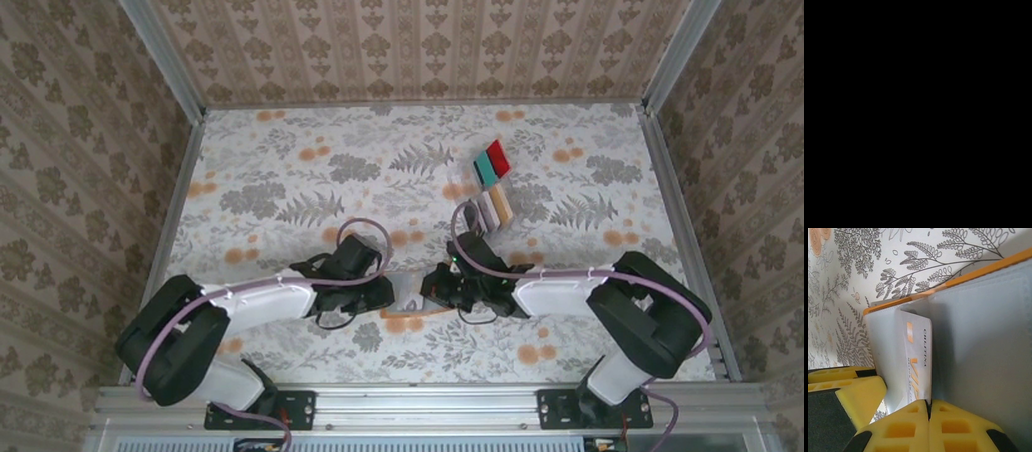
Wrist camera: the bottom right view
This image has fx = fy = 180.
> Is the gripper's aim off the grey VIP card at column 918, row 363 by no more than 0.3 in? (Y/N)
N
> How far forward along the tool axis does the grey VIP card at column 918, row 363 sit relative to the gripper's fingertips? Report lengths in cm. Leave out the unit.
1.4
